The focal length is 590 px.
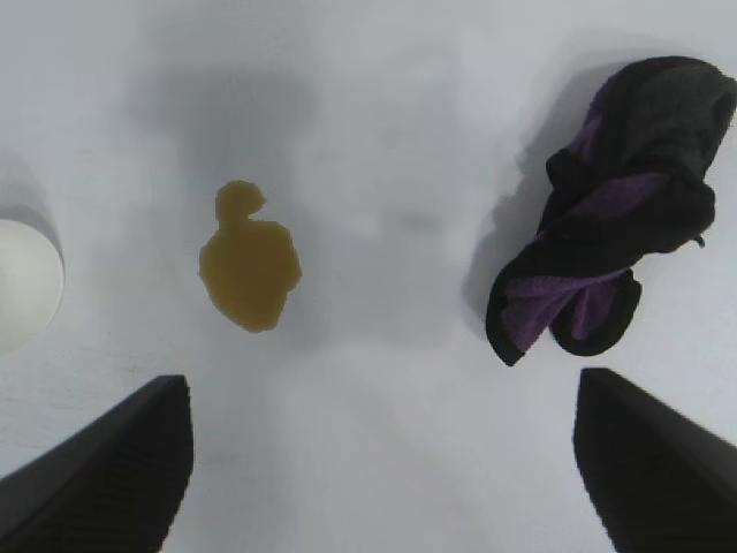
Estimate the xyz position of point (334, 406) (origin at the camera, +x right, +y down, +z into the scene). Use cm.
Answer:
(-2.0, 7.4, 30.6)

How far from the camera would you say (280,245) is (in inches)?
12.48

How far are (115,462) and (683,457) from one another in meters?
0.083

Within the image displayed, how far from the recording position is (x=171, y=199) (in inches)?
13.15

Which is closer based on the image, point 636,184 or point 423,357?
point 636,184

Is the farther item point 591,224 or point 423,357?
point 423,357

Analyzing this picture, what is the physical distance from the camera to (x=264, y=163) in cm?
32.1

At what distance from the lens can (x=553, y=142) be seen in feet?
0.926

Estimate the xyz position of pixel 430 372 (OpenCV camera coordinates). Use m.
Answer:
(0.029, 0.054, 0.294)

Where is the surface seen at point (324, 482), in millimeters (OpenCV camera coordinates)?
(-25, 112, 305)

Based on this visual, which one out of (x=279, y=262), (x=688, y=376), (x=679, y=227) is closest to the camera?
(x=679, y=227)

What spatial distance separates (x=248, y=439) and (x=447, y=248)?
147 millimetres

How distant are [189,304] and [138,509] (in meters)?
0.239

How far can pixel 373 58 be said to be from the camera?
1.007 ft

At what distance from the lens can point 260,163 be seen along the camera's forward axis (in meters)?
0.321

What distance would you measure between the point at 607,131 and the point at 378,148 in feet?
0.374

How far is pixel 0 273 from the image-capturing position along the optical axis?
35.8 cm

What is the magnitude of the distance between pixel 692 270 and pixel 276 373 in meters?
0.207

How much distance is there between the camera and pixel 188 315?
328 millimetres

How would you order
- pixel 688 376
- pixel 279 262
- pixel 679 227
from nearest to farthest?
pixel 679 227 → pixel 688 376 → pixel 279 262

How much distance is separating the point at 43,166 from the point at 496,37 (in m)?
0.270

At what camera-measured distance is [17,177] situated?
1.177 feet

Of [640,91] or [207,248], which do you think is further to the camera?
[207,248]
